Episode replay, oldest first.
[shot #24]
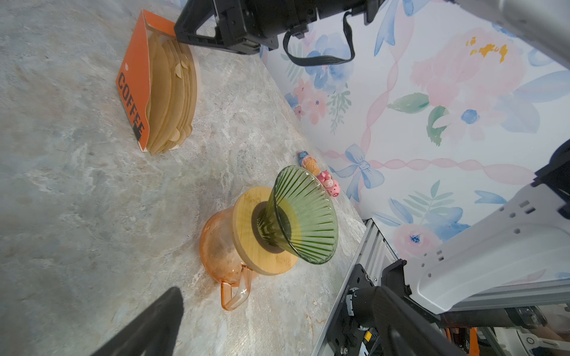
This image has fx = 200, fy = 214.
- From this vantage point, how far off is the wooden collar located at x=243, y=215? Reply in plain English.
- 22.0 cm or so.
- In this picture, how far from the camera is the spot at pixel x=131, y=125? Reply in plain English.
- Approximately 28.5 cm.
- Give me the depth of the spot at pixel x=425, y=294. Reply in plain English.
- The depth is 29.8 cm.
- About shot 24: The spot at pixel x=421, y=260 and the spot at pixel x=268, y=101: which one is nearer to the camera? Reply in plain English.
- Looks like the spot at pixel x=421, y=260.
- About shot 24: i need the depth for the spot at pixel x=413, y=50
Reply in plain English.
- 47.7 cm.
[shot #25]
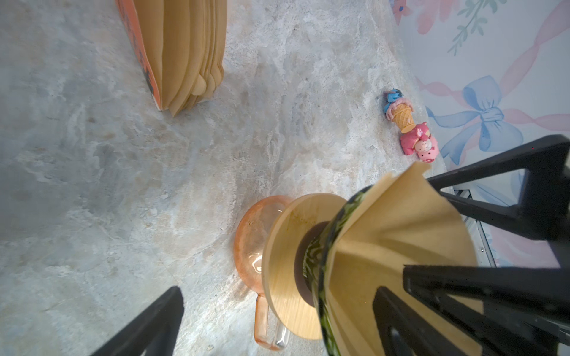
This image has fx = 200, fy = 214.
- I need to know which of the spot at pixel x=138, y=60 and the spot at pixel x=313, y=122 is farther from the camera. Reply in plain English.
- I'd go with the spot at pixel x=313, y=122.
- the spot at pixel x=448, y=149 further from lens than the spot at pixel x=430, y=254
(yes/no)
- Yes.
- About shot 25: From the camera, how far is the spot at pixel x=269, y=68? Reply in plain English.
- I'd estimate 25.7 cm.
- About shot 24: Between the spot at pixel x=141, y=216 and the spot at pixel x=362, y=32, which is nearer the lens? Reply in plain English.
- The spot at pixel x=141, y=216 is closest.
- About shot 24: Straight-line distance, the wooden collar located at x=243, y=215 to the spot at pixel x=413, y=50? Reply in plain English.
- Around 55.1 cm.
